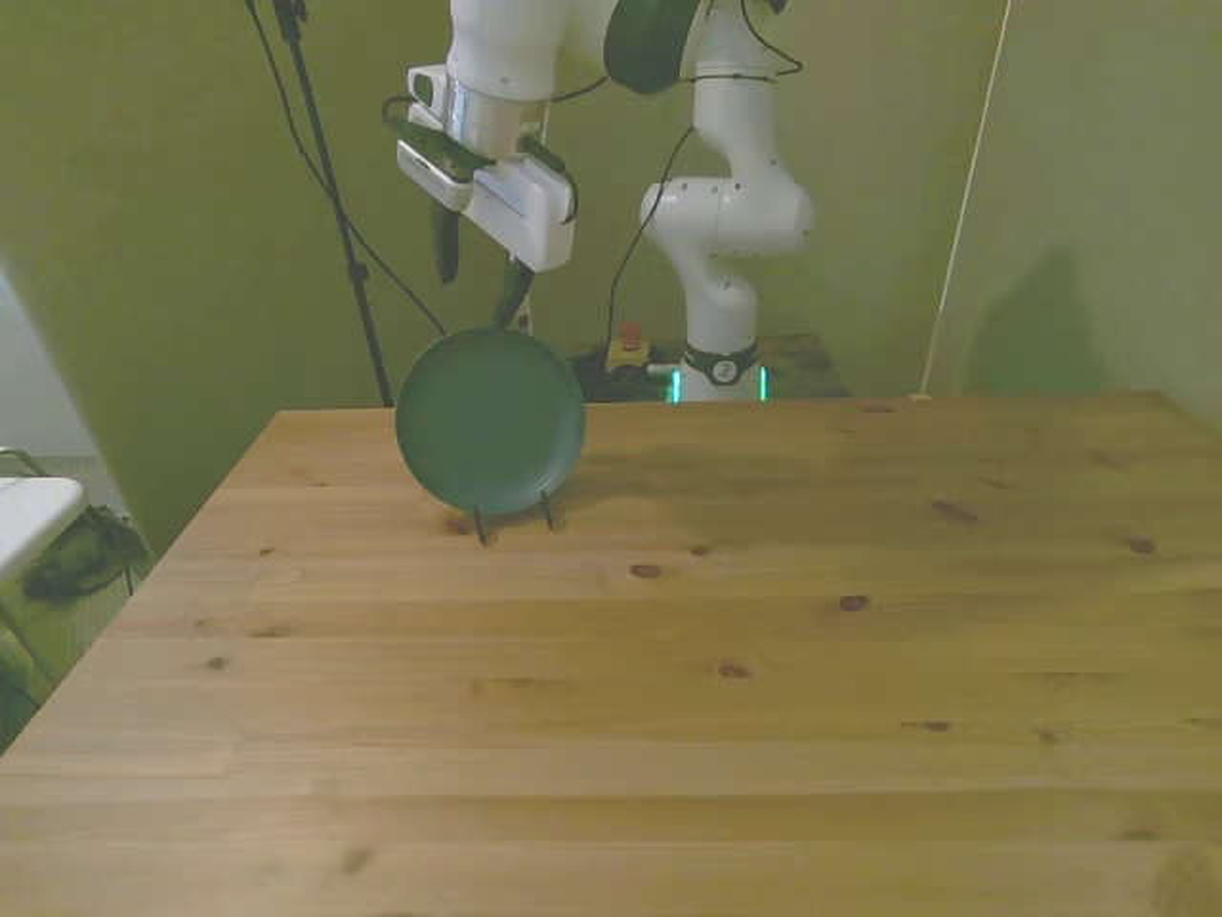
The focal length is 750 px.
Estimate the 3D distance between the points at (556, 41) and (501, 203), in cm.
13.2
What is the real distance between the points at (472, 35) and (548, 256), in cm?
17.0
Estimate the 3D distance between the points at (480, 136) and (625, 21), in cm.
14.1
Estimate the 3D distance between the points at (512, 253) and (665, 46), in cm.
20.6
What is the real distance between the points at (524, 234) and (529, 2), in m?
0.169
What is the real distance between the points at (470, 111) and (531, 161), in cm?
5.9
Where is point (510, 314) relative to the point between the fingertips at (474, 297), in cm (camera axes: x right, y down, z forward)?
3.9, 2.1, -2.1
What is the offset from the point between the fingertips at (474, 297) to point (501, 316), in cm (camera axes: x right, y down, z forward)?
3.1, 2.5, -3.0
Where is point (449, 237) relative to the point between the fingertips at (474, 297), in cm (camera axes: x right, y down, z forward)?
-2.1, -5.4, -2.0
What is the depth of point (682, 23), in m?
0.576
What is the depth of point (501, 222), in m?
0.646
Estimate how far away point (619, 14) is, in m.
0.573
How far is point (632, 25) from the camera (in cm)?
57.3
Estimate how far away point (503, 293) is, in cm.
69.8
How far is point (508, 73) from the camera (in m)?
0.561
